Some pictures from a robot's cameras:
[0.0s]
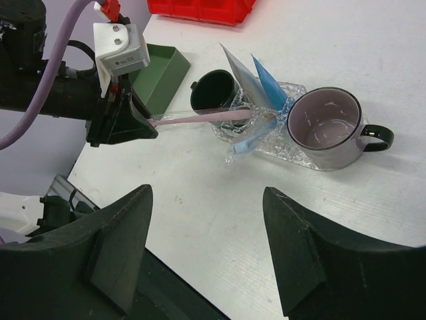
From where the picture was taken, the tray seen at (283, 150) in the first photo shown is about 43.8 centimeters away.
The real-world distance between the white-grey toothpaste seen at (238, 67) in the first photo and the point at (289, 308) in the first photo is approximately 30.1 centimeters.
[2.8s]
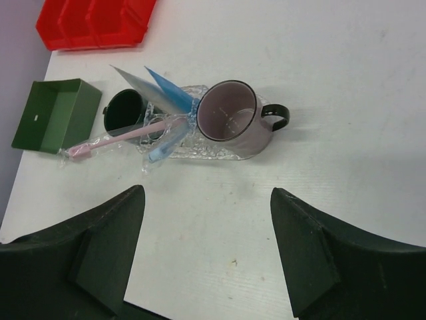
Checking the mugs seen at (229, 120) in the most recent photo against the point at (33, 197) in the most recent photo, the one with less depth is the mugs seen at (229, 120) in the most recent photo.
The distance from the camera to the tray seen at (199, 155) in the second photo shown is 45.5 centimeters.
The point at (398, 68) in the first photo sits 38.2 centimeters from the camera.
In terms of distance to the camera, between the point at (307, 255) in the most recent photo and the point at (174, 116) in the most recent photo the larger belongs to the point at (174, 116) in the most recent photo.
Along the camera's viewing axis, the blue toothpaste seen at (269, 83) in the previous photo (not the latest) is 34.6 centimeters out.
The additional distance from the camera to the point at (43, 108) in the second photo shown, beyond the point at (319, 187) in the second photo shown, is 34.2 centimeters.
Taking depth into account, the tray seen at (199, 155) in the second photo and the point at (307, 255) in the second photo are 36.9 centimeters apart.
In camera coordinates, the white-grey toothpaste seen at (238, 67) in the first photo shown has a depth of 34.4 centimeters.
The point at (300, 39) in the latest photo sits 42.3 centimeters from the camera.
